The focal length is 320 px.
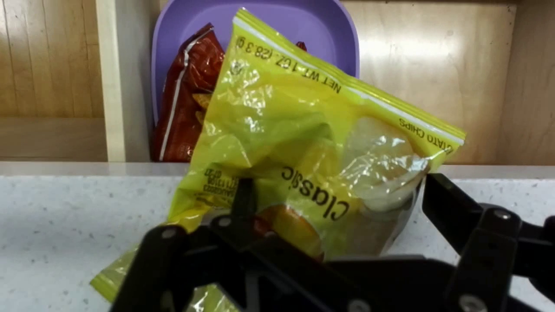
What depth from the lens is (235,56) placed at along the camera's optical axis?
0.470 feet

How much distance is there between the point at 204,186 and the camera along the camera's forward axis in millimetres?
152

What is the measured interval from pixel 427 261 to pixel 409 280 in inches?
0.48

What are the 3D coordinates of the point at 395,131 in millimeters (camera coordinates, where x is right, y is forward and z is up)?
(53, 146, 11)

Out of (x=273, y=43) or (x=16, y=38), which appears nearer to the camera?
(x=273, y=43)

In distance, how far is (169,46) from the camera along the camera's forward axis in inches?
11.30

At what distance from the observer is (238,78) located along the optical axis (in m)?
0.144

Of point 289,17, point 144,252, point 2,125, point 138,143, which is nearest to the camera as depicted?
point 144,252

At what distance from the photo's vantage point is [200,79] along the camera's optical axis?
0.260m

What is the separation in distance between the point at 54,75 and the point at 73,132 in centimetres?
51.9

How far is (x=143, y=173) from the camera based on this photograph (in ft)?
0.568

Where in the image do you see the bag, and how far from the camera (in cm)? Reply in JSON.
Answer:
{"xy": [303, 126], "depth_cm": 14.2}

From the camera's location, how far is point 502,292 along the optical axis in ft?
0.243

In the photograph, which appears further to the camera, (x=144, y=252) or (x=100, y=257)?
(x=100, y=257)

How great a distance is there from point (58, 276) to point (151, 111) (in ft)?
0.495

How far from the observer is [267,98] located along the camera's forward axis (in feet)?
0.466

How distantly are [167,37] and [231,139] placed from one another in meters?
0.184

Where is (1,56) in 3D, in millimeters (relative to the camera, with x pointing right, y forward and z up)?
(-832, 953, 299)
